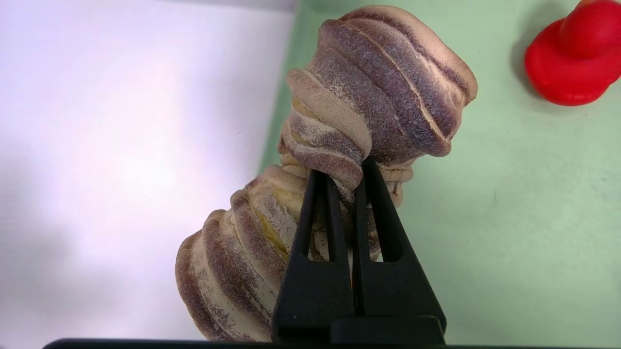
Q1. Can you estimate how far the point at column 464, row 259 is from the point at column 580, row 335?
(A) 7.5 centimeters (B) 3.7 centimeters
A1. (A)

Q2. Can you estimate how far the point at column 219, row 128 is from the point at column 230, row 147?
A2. 2.0 centimeters

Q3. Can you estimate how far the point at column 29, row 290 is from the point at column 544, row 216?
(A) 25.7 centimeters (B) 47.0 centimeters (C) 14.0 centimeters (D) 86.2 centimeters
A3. (B)

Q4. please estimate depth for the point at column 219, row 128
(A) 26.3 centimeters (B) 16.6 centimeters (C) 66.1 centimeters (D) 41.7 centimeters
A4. (A)

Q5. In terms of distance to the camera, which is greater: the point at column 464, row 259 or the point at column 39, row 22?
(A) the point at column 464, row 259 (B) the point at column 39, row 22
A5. (B)

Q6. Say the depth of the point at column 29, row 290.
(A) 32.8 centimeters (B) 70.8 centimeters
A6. (A)

